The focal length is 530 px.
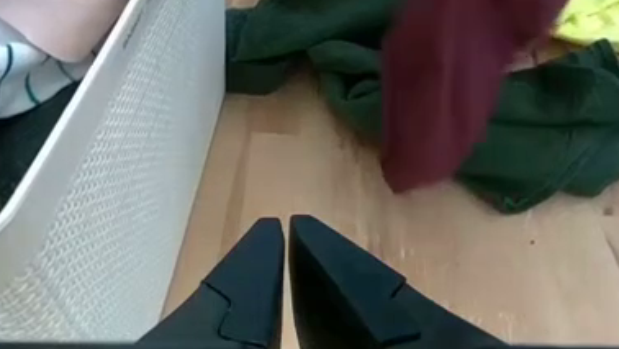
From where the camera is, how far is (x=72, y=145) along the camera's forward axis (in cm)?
17.6

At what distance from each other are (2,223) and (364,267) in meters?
0.111

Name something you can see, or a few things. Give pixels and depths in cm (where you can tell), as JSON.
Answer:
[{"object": "dark green garment", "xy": [519, 115], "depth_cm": 43.2}, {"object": "maroon garment", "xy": [470, 18]}]

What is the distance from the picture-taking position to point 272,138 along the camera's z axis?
0.476 meters

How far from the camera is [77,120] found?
6.94 inches

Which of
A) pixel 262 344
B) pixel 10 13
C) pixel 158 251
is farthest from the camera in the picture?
pixel 158 251

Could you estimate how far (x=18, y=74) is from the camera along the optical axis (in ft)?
0.745

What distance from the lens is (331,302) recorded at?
76 mm

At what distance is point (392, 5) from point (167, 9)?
0.786 ft

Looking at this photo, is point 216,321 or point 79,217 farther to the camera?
point 79,217

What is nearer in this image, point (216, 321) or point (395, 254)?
point (216, 321)

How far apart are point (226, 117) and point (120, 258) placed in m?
0.259

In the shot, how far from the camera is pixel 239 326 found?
0.206 feet

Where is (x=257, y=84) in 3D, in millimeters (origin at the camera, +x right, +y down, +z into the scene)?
(-51, -87, 508)

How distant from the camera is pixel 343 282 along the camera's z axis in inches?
2.99

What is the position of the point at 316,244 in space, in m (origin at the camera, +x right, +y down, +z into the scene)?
(0.001, 0.012, 0.091)

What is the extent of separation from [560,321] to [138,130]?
0.962 feet

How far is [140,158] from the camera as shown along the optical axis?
0.850 ft
